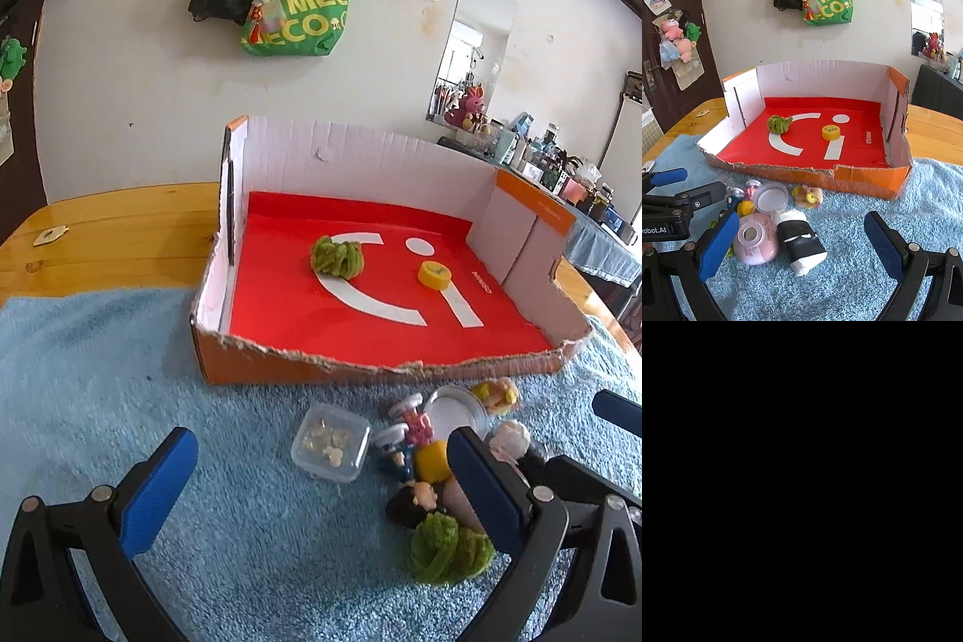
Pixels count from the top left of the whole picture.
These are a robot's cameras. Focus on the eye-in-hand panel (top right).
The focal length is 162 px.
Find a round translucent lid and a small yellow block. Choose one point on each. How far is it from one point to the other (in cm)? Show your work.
Round translucent lid: at (770, 196), depth ≈ 17.9 cm
Small yellow block: at (745, 208), depth ≈ 16.1 cm
Offset in the image plane ≈ 2.6 cm
Depth offset = 17.9 − 16.1 = 1.8 cm
Total distance = √(offset in the image plane² + depth offset²) = √(2.6² + 1.8²) = 3.2 cm
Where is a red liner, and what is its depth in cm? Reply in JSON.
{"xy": [863, 152], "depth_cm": 21.1}
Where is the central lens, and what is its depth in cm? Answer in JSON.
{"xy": [754, 242], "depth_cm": 12.6}
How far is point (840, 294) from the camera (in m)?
0.103
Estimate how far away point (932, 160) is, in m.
0.184
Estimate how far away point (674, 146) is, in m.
0.313
